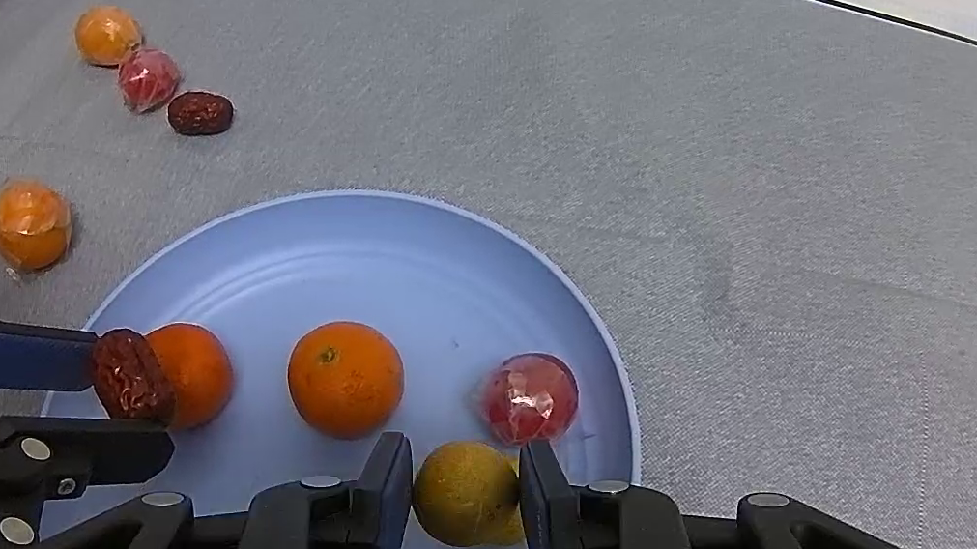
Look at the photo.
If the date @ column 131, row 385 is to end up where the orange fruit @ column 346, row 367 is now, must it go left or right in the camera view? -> Right
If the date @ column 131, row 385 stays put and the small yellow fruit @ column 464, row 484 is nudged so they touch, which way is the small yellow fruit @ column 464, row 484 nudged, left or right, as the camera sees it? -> Left
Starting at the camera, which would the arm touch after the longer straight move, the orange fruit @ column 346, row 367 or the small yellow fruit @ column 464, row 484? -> The orange fruit
